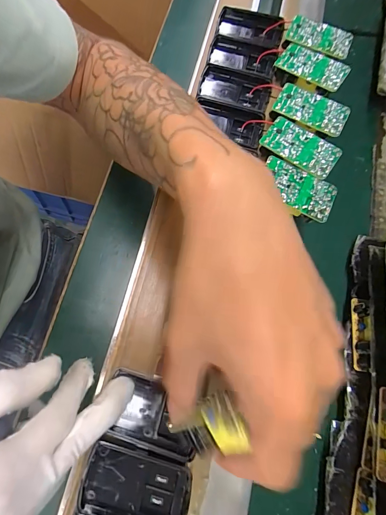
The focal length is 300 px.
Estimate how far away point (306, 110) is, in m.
0.27
